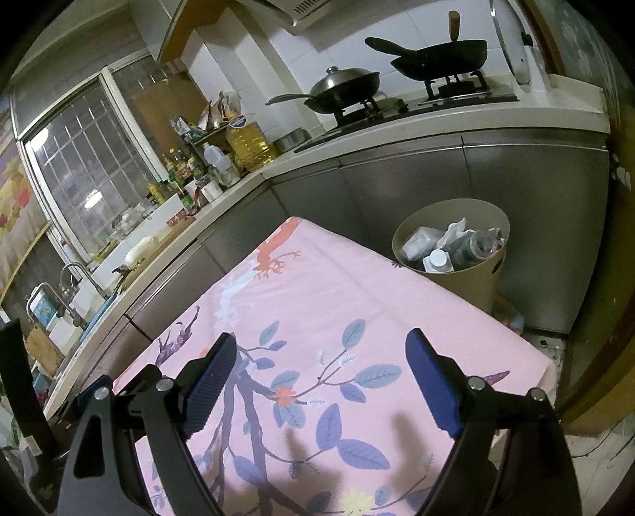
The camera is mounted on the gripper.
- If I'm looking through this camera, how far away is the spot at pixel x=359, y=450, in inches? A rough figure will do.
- About 7 in.
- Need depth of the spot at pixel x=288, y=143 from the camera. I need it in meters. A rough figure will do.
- Looks like 1.09 m.
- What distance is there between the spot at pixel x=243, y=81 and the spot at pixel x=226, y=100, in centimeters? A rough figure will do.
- Estimated: 14 cm.
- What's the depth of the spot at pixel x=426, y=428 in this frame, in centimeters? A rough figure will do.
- Somewhere near 17 cm.
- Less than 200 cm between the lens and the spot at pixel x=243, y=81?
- Yes
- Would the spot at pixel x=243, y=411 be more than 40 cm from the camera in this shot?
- No
